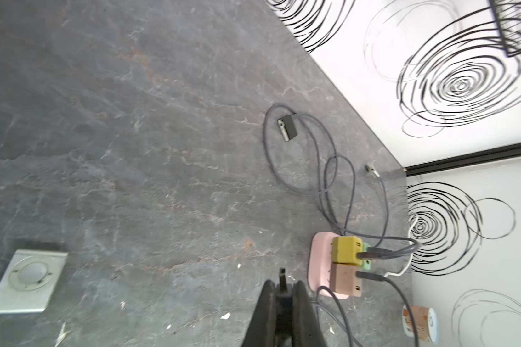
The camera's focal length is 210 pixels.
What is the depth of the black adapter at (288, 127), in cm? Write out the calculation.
Actual size ~ 4.1 cm
Opposite edges: (284, 116), (292, 138)
Size in pixels = sqrt((292 - 284)**2 + (138 - 116)**2) = 23 px
Distance = focal length * actual size / size in pixels = 210 * 4.1 / 23 = 37.4 cm
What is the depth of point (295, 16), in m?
0.490
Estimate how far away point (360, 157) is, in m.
0.593
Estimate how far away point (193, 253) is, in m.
0.246
